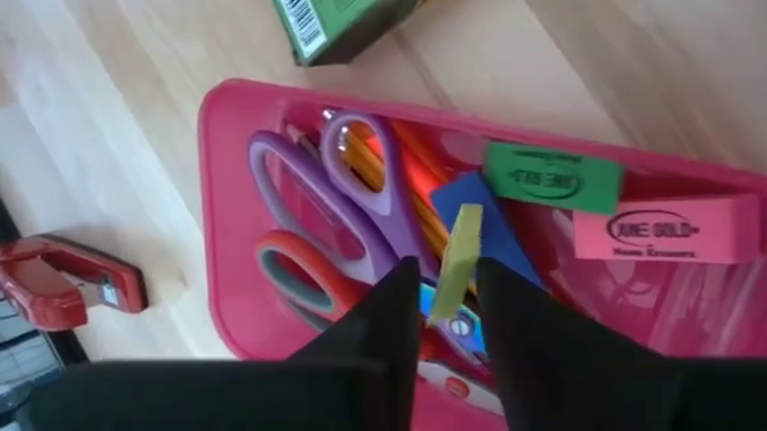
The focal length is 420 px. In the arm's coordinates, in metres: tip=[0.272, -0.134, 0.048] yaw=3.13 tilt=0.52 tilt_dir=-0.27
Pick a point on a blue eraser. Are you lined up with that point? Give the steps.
Blue eraser: at (503, 247)
Going straight down, the gripper lands at: (499, 236)
Gap right in the image ≈ 0.001 m
Gap up in the image ≈ -0.004 m
Image right, in the arm's axes = (cos(yaw), sin(yaw)) = (cos(3.13), sin(3.13)) = (-1.000, 0.012)
Image up, in the arm's axes = (-sin(yaw), cos(yaw)) = (-0.012, -1.000)
Move = gap right × image right + gap up × image up = 0.001 × (-1.000, 0.012) + (-0.004) × (-0.012, -1.000) = (-0.001, 0.004) m
New position = tip + move = (0.272, -0.134) + (-0.001, 0.004) = (0.271, -0.130) m
Length of the move = √((-0.001)² + 0.004²) = 0.004 m
Lined up (within 0.02 m)? 0.004 < 0.02, so yes
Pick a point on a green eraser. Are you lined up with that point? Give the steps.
Green eraser: at (550, 179)
Going straight down, the gripper lands at: (499, 236)
Gap right in the image ≈ 0.015 m
Gap up in the image ≈ 0.020 m
Image right, in the arm's axes = (cos(yaw), sin(yaw)) = (cos(3.13), sin(3.13)) = (-1.000, 0.012)
Image up, in the arm's axes = (-sin(yaw), cos(yaw)) = (-0.012, -1.000)
Move = gap right × image right + gap up × image up = 0.015 × (-1.000, 0.012) + 0.020 × (-0.012, -1.000) = (-0.015, -0.020) m
New position = tip + move = (0.272, -0.134) + (-0.015, -0.020) = (0.257, -0.154) m
Length of the move = √((-0.015)² + (-0.020)²) = 0.025 m
Lined up (within 0.02 m)? 0.025 ≥ 0.02, so no
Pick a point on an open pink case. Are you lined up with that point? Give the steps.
Open pink case: at (716, 316)
Going straight down, the gripper lands at: (499, 236)
Gap right in the image ≈ 0.067 m
Gap up in the image ≈ -0.020 m
Image right, in the arm's axes = (cos(yaw), sin(yaw)) = (cos(3.13), sin(3.13)) = (-1.000, 0.012)
Image up, in the arm's axes = (-sin(yaw), cos(yaw)) = (-0.012, -1.000)
Move = gap right × image right + gap up × image up = 0.067 × (-1.000, 0.012) + (-0.020) × (-0.012, -1.000) = (-0.067, 0.021) m
New position = tip + move = (0.272, -0.134) + (-0.067, 0.021) = (0.205, -0.113) m
Length of the move = √((-0.067)² + 0.021²) = 0.070 m
Lined up (within 0.02 m)? 0.070 ≥ 0.02, so no
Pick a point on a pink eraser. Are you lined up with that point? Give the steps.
Pink eraser: at (675, 230)
Going straight down, the gripper lands at: (499, 236)
Gap right in the image ≈ 0.053 m
Gap up in the image ≈ 0.008 m
Image right, in the arm's axes = (cos(yaw), sin(yaw)) = (cos(3.13), sin(3.13)) = (-1.000, 0.012)
Image up, in the arm's axes = (-sin(yaw), cos(yaw)) = (-0.012, -1.000)
Move = gap right × image right + gap up × image up = 0.053 × (-1.000, 0.012) + 0.008 × (-0.012, -1.000) = (-0.053, -0.007) m
New position = tip + move = (0.272, -0.134) + (-0.053, -0.007) = (0.219, -0.141) m
Length of the move = √((-0.053)² + (-0.007)²) = 0.053 m
Lined up (within 0.02 m)? 0.053 ≥ 0.02, so no
